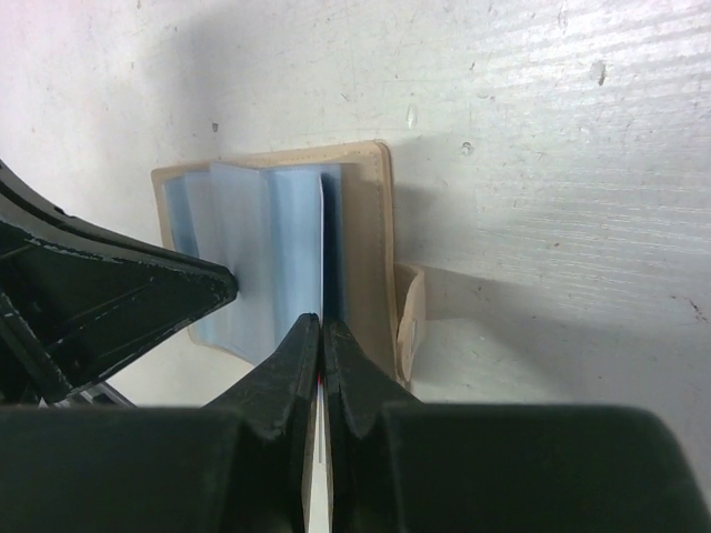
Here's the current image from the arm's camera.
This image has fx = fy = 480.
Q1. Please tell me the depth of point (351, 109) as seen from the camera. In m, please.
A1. 0.166m.

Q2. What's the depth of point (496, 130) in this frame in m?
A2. 0.134m.

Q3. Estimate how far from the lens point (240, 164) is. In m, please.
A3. 0.216m.

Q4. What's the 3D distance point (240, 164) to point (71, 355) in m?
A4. 0.108m.

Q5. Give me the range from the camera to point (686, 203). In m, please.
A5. 0.109m.

